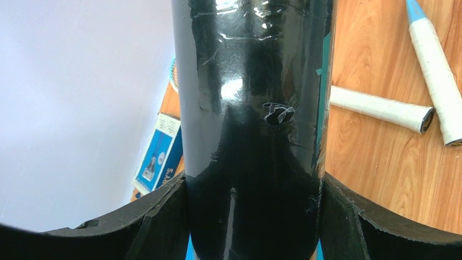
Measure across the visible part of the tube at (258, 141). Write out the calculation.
Real size ~ 5.7 cm
Endpoints: (183, 141), (325, 141)
Size in pixels = 325 - 183 = 142 px
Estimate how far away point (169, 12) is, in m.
0.726
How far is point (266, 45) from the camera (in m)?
0.081
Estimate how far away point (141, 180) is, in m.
0.617
